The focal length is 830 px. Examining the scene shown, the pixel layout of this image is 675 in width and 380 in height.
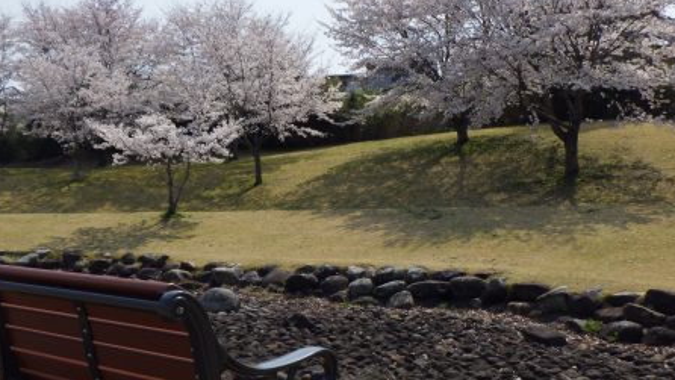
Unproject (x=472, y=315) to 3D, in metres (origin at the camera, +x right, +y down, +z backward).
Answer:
(1.73, 1.61, -10.75)

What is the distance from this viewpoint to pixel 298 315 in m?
10.3

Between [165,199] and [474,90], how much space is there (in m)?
10.7

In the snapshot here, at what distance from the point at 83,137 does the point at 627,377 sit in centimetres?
2936

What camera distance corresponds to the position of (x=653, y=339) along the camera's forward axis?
365 inches

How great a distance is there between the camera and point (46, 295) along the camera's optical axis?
3.64 meters

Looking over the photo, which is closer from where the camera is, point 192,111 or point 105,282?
point 105,282

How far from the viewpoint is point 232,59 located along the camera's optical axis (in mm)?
30434

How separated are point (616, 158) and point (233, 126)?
35.6 feet

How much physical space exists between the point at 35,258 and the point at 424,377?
10630mm

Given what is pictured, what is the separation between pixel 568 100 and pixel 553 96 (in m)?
6.67

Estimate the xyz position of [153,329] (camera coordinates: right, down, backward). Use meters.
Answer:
(-0.76, 0.58, -3.45)

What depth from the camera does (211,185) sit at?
94.7 feet

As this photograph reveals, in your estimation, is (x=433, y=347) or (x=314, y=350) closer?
(x=314, y=350)

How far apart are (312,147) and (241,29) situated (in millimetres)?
6475

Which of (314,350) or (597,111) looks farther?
(597,111)

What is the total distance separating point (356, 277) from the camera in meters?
12.8

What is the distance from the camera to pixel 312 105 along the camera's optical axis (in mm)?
32160

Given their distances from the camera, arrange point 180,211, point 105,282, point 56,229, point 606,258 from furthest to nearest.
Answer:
point 180,211, point 56,229, point 606,258, point 105,282

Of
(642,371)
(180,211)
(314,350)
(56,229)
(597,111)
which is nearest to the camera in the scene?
(314,350)

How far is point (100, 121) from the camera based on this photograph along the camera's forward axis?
33747 mm

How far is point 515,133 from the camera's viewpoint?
1133 inches

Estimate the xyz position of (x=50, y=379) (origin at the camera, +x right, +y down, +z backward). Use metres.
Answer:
(-1.43, 0.94, -4.13)
